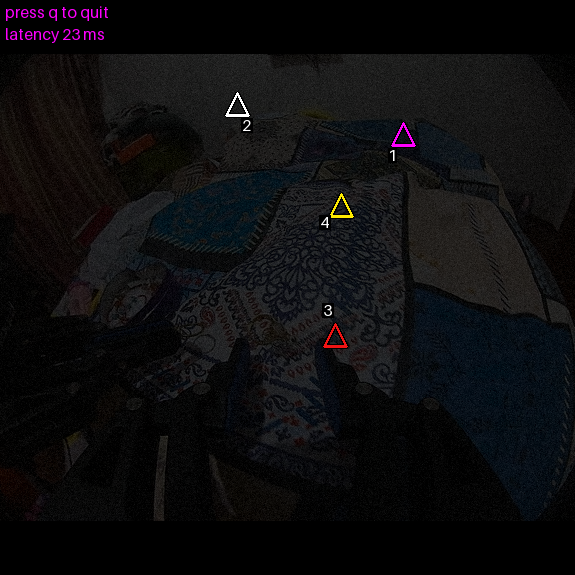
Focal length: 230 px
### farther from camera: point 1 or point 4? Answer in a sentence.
That would be point 1.

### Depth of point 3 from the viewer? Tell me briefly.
Depth: 0.130m.

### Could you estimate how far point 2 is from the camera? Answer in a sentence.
Its depth is about 1.133m.

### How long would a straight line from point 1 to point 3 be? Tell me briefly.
Close to 0.711m.

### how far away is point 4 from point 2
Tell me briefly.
About 1.530m apart.

